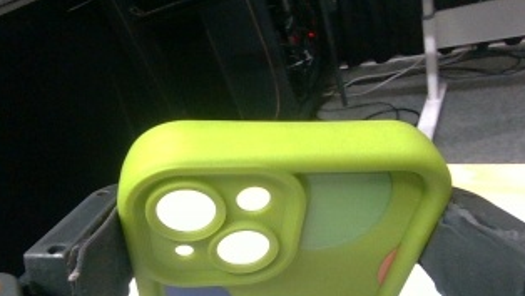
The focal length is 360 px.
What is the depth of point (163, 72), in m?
1.53
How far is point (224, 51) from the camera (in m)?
1.54
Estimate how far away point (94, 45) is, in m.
1.35
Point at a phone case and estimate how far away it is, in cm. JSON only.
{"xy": [280, 213], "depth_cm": 7.9}
